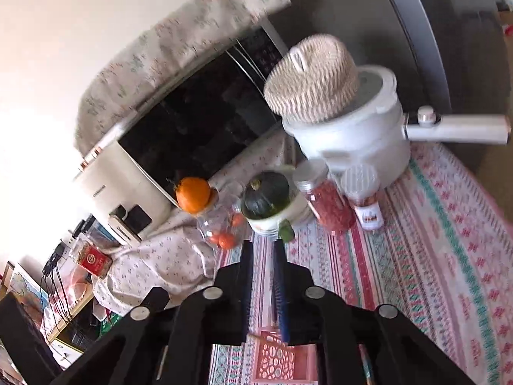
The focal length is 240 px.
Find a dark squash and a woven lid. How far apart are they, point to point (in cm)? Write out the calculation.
Dark squash: pixel (267, 192), depth ≈ 46.3 cm
Woven lid: pixel (314, 81), depth ≈ 30.4 cm
Offset across the image ≈ 17.0 cm
Depth offset = 46.3 − 30.4 = 15.9 cm
Distance = √(offset across the image² + depth offset²) = √(17.0² + 15.9²) = 23.3 cm
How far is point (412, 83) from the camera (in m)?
0.426
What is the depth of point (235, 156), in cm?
59.6
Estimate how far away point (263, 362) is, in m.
0.229
